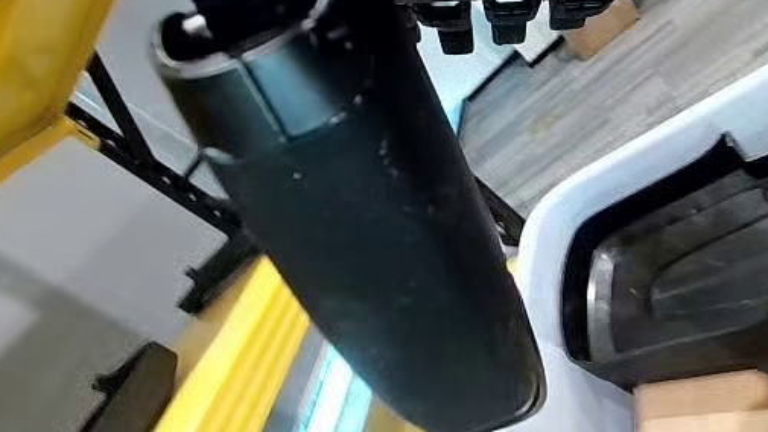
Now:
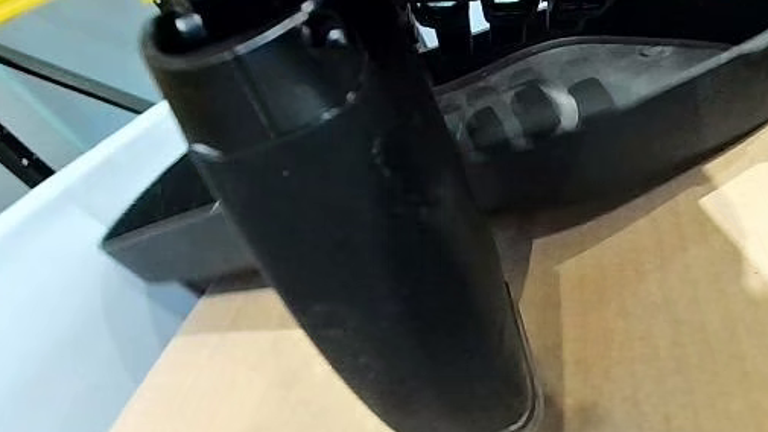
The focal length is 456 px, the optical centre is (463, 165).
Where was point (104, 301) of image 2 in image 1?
[577, 397]
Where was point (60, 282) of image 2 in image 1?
[554, 390]
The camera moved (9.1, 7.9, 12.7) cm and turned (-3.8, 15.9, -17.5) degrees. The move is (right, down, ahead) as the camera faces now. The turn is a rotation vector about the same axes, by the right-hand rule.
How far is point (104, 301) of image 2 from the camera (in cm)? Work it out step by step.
In image 1: (577, 397)
Lens distortion: small
Without the rotation = (577, 397) rotated by (3.8, -15.9, 17.5) degrees = (382, 362)
Disparity in x = 382 - 104 = 278 px
Pixels from centre = 382 - 463 = -81 px
Depth = (focal length * move right - pixels from centre * move ahead) / disparity = (456 * 9.1 - (-81) * 12.7) / 278 = (4149.6 - (-1028.7)) / 278 = 5178.3 / 278 = 18.6 cm
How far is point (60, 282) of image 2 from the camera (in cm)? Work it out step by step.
In image 1: (554, 390)
Lens distortion: small
Without the rotation = (554, 390) rotated by (3.8, -15.9, 17.5) degrees = (362, 352)
Disparity in x = 362 - 60 = 302 px
Pixels from centre = 362 - 463 = -101 px
Depth = (focal length * move right - pixels from centre * move ahead) / disparity = (456 * 9.1 - (-101) * 12.7) / 302 = (4149.6 - (-1282.7)) / 302 = 5432.3 / 302 = 18.0 cm
